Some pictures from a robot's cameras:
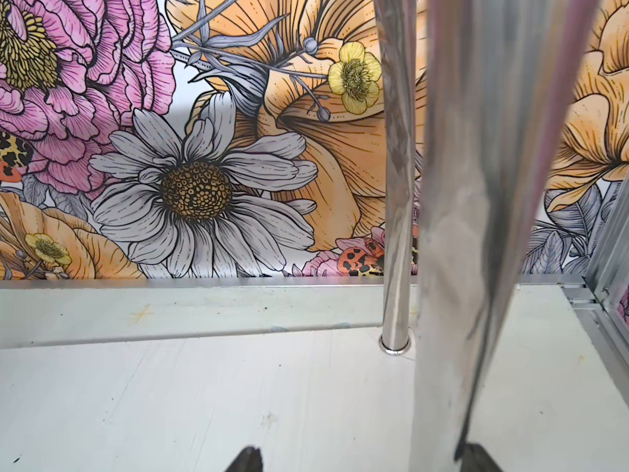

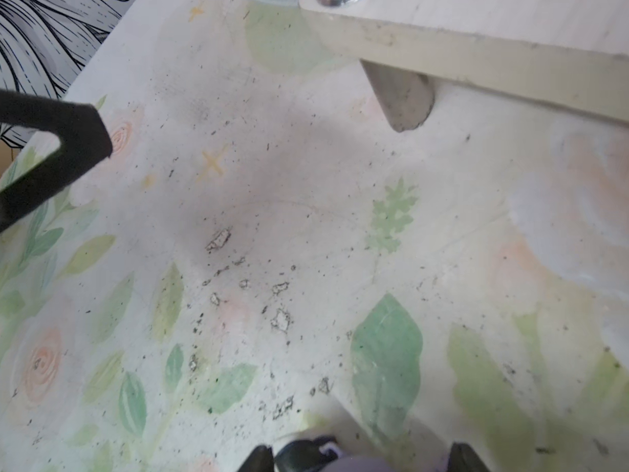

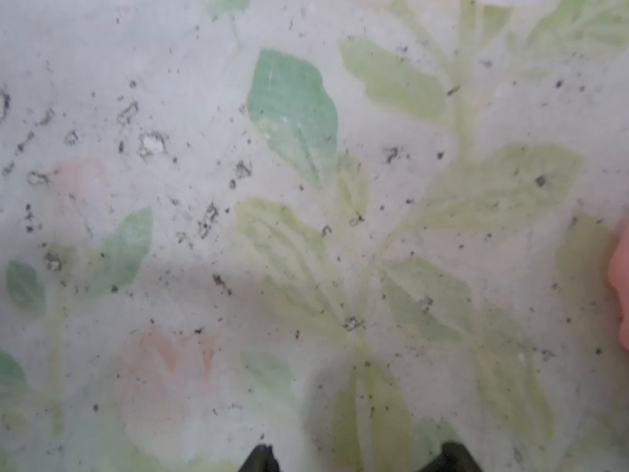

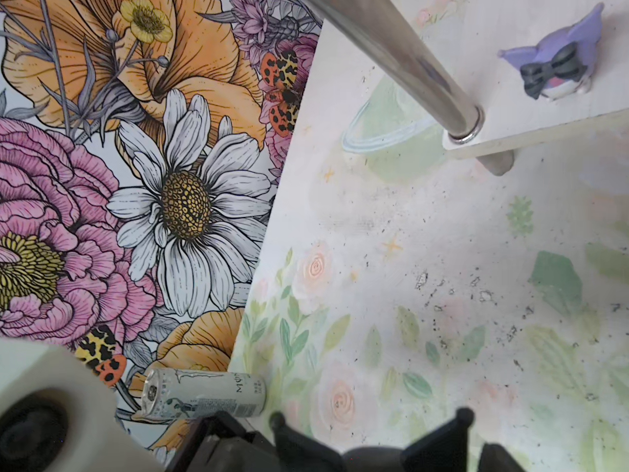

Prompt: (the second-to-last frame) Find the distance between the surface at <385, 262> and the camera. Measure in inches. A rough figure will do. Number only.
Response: 5

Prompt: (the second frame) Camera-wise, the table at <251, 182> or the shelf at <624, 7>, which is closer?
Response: shelf

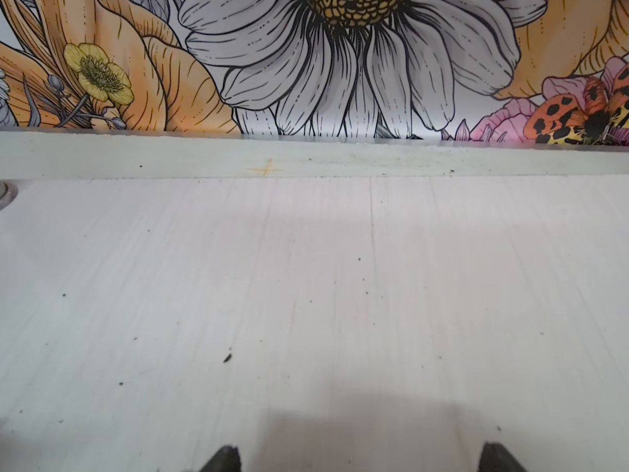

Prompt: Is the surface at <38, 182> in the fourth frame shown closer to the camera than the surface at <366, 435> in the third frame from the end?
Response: No

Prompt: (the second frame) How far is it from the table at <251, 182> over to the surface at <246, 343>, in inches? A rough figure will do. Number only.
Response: 4

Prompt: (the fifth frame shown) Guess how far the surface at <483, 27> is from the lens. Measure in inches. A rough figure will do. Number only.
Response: 12

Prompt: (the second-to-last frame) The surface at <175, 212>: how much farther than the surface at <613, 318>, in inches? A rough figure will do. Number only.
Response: 16

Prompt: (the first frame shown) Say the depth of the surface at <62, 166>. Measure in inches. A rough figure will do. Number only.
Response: 20

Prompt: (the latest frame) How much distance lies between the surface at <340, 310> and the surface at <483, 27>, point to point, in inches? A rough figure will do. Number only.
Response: 12

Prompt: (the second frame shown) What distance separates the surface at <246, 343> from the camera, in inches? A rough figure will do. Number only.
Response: 7

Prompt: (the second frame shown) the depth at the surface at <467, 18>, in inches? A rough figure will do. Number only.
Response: 4

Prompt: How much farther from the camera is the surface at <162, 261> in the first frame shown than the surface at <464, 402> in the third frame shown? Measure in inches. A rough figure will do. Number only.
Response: 19

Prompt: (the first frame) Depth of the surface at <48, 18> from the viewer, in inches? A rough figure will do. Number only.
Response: 17

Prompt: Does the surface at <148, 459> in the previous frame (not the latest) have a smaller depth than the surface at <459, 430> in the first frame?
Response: No

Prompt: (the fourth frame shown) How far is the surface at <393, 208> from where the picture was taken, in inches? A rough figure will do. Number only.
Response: 16

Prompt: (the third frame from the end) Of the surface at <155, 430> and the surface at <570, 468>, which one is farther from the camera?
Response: surface at <155, 430>

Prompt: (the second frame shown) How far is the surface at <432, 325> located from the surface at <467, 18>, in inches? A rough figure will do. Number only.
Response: 4

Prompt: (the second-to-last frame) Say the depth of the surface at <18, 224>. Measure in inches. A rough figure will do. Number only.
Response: 20

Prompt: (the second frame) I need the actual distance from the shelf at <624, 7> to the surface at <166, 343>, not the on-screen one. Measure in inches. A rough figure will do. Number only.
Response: 9

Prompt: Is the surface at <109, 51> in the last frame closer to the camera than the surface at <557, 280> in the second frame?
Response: No

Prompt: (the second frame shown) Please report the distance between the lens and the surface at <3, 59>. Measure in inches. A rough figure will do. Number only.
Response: 18

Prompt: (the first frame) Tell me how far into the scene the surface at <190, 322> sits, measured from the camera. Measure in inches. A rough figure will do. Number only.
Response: 19

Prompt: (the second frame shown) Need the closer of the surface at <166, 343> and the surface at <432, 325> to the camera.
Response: surface at <432, 325>

